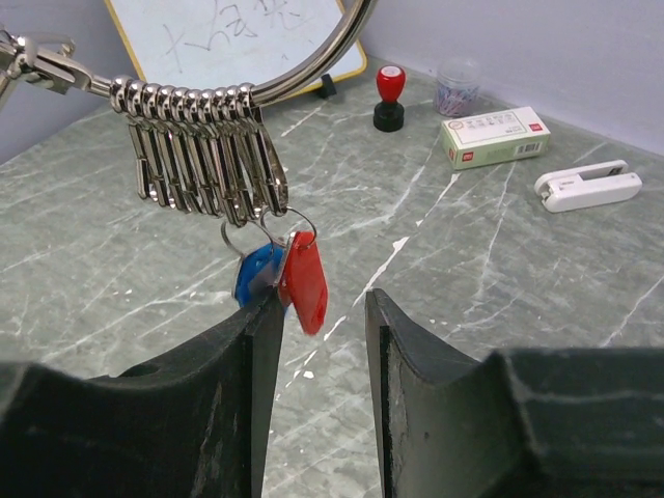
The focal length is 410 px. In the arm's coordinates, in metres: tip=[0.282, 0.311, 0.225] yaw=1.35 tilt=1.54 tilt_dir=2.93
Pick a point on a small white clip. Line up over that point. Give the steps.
Small white clip: at (598, 184)
Going straight down, the gripper lands at: (354, 433)
Error right in the image ≈ 0.262 m
Error up in the image ≈ 0.236 m
Image right, in the arm's axes = (cos(yaw), sin(yaw)) = (cos(1.35), sin(1.35)) = (0.219, 0.976)
Image up, in the arm's axes = (-sin(yaw), cos(yaw)) = (-0.976, 0.219)
Move = error right × image right + error up × image up = 0.262 × (0.219, 0.976) + 0.236 × (-0.976, 0.219) = (-0.173, 0.307) m
New position = tip + move = (0.282, 0.311) + (-0.173, 0.307) = (0.109, 0.618) m
Distance to move = √((-0.173)² + 0.307²) = 0.352 m
Already lined up (within 0.02 m)? 0.352 ≥ 0.02, so no
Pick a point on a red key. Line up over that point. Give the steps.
Red key: at (303, 285)
Going straight down, the gripper lands at: (354, 433)
Error right in the image ≈ -0.012 m
Error up in the image ≈ 0.007 m
Image right, in the arm's axes = (cos(yaw), sin(yaw)) = (cos(1.35), sin(1.35)) = (0.219, 0.976)
Image up, in the arm's axes = (-sin(yaw), cos(yaw)) = (-0.976, 0.219)
Move = error right × image right + error up × image up = -0.012 × (0.219, 0.976) + 0.007 × (-0.976, 0.219) = (-0.009, -0.010) m
New position = tip + move = (0.282, 0.311) + (-0.009, -0.010) = (0.273, 0.301) m
Distance to move = √((-0.009)² + (-0.010)²) = 0.013 m
Already lined up (within 0.02 m)? 0.013 < 0.02, so yes
